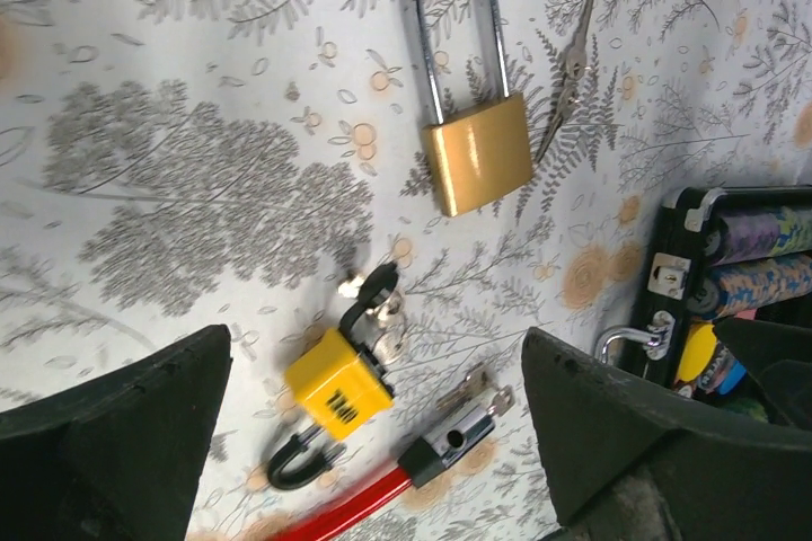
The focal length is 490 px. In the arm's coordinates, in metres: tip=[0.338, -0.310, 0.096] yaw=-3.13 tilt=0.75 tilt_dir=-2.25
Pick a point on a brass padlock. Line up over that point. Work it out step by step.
Brass padlock: at (474, 141)
Spot straight below the gripper: (279, 266)
Error right in the picture ≈ 0.091 m
Error up in the picture ≈ 0.053 m
Picture right, in the arm's axes = (cos(yaw), sin(yaw)) = (cos(-3.13), sin(-3.13)) = (-1.000, -0.012)
Picture up, in the arm's axes = (-sin(yaw), cos(yaw)) = (0.012, -1.000)
Move = error right · picture right + error up · picture up = 0.091 · (-1.000, -0.012) + 0.053 · (0.012, -1.000) = (-0.090, -0.054) m
New position = tip + move = (0.338, -0.310) + (-0.090, -0.054) = (0.248, -0.364) m
Length of the move = √((-0.090)² + (-0.054)²) = 0.105 m
Lined up to begin with (within 0.02 m)? 0.105 ≥ 0.02, so no
